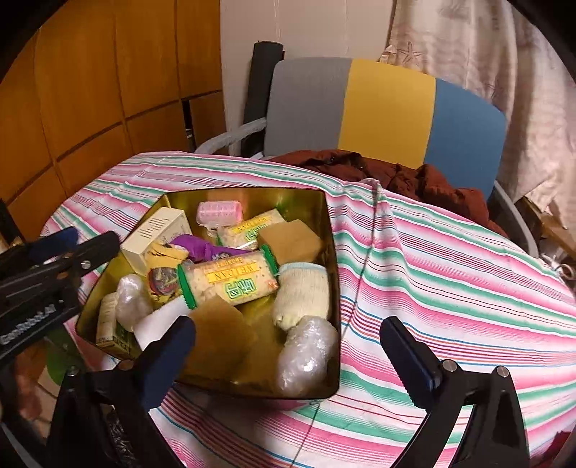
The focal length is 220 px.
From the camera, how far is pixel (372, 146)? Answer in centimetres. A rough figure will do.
approximately 80 cm

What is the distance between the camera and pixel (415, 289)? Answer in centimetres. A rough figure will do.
approximately 26 cm

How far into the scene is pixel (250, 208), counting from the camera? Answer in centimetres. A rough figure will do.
approximately 35 cm

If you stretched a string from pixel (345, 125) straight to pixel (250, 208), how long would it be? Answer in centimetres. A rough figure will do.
approximately 73 cm

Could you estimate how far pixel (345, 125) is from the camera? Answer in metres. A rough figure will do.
approximately 0.81 m

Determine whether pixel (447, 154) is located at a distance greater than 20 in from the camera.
yes

